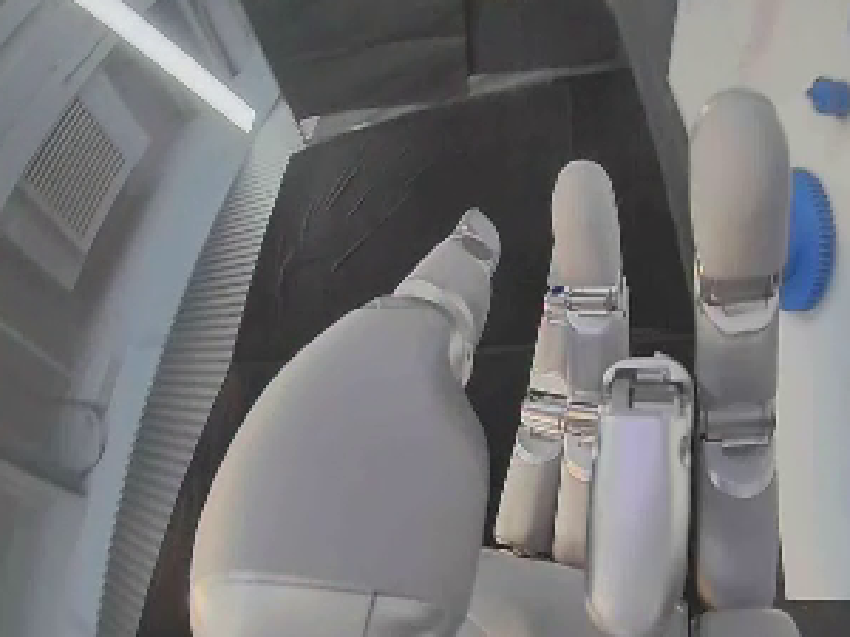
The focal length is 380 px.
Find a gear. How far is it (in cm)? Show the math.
Location: (808, 239)
Edge pixels: (806, 311), (816, 175)
Apparent size = √((816 − 806)² + (311 − 175)²) = 136 px
Real size ≈ 5.5 cm
Depth = focal length × real size ÷ apparent size = 380 × 5.5 ÷ 136 = 15.4 cm
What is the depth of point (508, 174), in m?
0.976
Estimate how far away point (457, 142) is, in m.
1.094
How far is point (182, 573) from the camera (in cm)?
76.3
